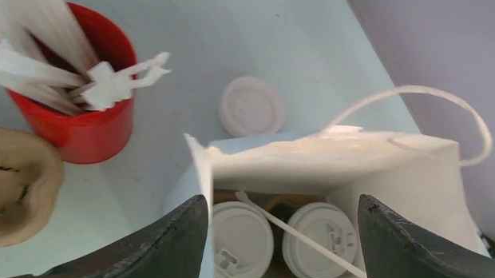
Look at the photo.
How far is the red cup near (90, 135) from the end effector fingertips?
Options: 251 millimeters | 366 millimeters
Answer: 251 millimeters
